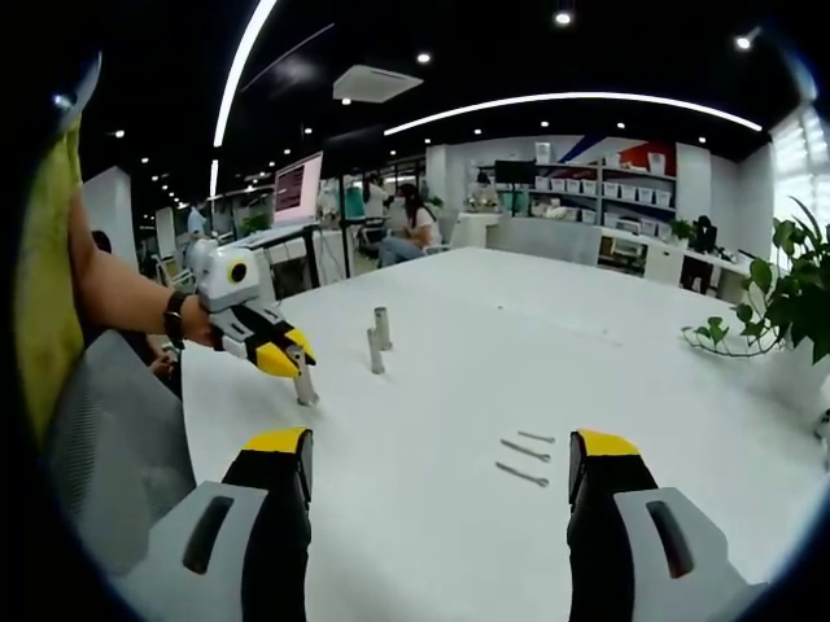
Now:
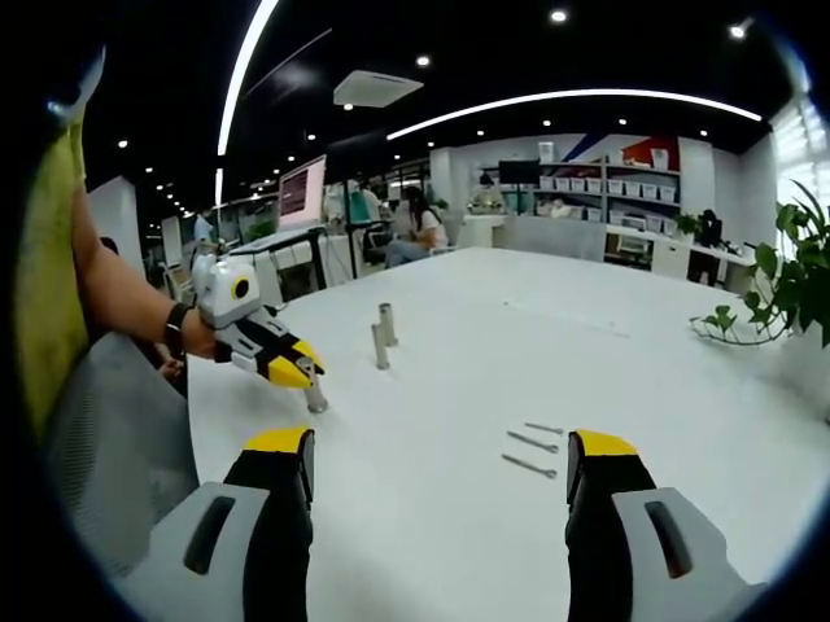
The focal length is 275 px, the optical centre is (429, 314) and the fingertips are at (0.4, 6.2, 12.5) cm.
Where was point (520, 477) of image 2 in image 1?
[513, 484]
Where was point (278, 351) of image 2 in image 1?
[268, 338]
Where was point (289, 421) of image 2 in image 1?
[280, 415]
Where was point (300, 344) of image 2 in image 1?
[293, 332]
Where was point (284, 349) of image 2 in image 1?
[276, 336]
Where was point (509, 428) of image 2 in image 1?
[502, 437]
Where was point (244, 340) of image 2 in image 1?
[237, 324]
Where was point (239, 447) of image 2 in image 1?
[236, 446]
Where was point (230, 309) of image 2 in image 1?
[226, 292]
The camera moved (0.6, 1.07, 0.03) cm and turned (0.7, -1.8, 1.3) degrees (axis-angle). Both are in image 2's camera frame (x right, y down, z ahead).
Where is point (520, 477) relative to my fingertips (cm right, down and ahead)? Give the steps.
Match in image 1: (513, 484)
Lens distortion: too large to triangulate
Depth ≈ 19.0 cm
Right of the camera ≈ 7.5 cm
Down from the camera ≈ 13.5 cm
From the fingertips = (right, down, depth) − fingertips = (7.5, 13.5, 19.0) − (0.4, 6.2, 12.5) = (7.1, 7.3, 6.5) cm
Would the fingertips close on that exact spot? no
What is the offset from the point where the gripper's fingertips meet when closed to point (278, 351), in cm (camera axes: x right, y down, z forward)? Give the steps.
Match in image 1: (268, 338)
Lens distortion: too large to triangulate
Depth ≈ 26.7 cm
Right of the camera ≈ -16.6 cm
Down from the camera ≈ 4.1 cm
From the fingertips = (right, down, depth) − fingertips = (-16.6, 4.1, 26.7) − (0.4, 6.2, 12.5) = (-17.0, -2.1, 14.2) cm
Would the fingertips close on that exact spot? no
